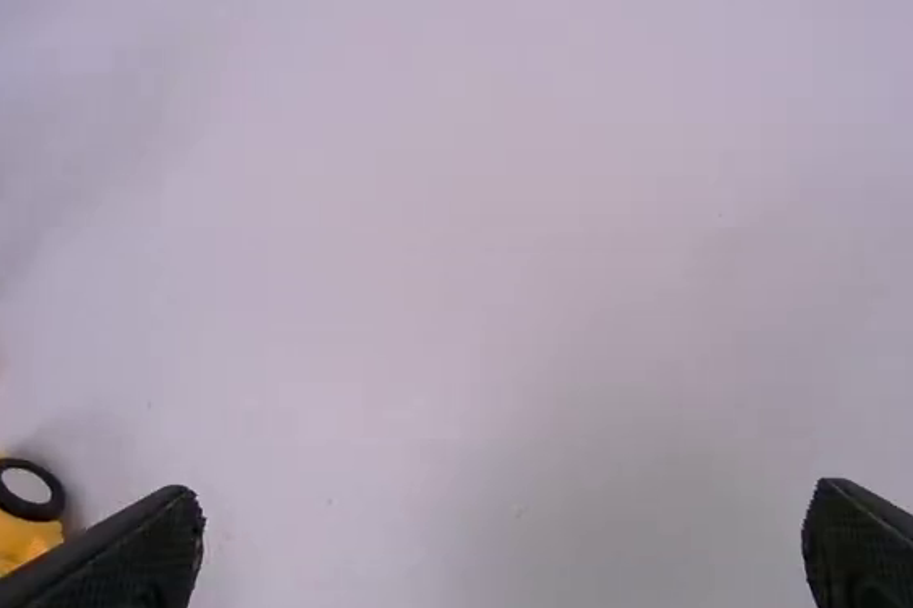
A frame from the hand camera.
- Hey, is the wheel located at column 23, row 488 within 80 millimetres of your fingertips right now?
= No
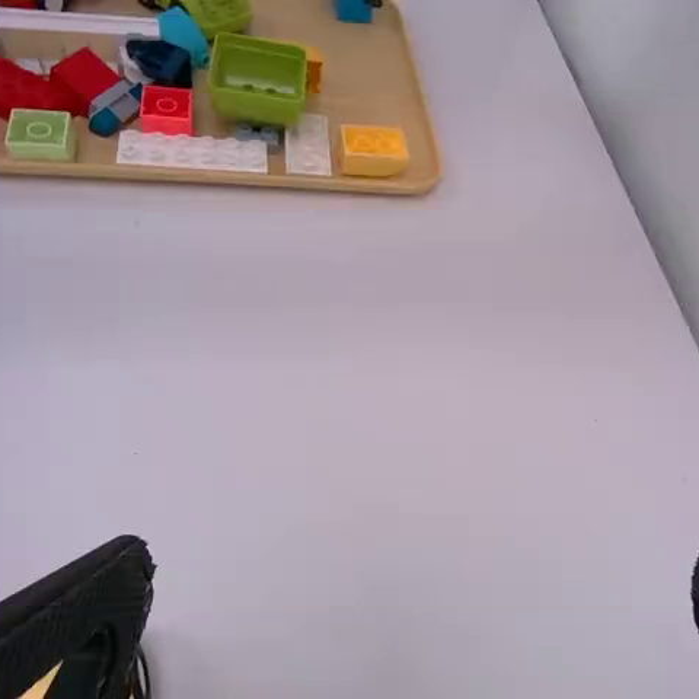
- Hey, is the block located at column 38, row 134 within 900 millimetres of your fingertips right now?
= Yes
